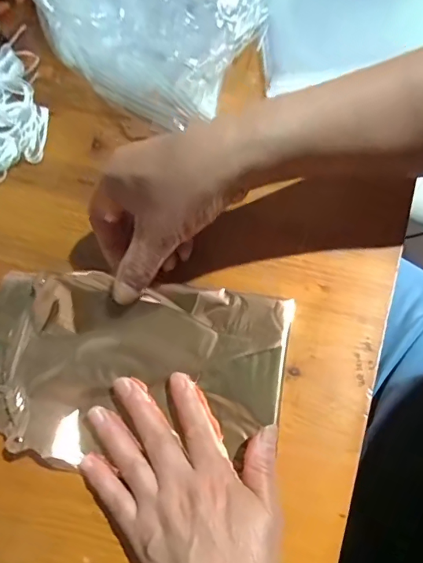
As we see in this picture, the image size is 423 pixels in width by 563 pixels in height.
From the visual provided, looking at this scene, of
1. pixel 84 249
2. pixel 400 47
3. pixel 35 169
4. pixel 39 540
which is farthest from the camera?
pixel 400 47

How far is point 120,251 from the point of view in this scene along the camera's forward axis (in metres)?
0.326

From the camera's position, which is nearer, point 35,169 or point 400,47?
point 35,169

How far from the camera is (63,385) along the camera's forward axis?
1.027ft

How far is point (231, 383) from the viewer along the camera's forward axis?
12.10 inches

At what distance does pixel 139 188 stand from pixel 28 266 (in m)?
0.129

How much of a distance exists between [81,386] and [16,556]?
0.119 meters

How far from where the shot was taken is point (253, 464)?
266 millimetres

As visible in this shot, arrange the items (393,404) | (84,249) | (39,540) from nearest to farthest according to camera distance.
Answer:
(39,540) → (84,249) → (393,404)

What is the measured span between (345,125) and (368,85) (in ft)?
0.086

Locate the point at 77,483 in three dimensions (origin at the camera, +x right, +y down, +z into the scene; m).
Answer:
(-0.091, 0.140, 0.292)

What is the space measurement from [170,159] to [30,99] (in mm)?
191

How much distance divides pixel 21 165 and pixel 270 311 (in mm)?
233

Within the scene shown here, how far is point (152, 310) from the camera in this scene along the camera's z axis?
32.8 cm

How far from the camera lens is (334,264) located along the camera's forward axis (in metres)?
0.342

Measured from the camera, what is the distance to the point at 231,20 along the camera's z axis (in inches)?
14.45

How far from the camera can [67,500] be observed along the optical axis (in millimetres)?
286

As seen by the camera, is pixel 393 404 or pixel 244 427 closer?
pixel 244 427

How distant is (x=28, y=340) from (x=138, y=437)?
10.7cm

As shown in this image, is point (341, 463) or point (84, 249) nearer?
point (341, 463)

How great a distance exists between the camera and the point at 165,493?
10.21 inches

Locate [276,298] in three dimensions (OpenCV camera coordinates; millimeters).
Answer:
(48, 16, 326)

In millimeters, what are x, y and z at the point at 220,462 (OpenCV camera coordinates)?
(6, 117, 269)
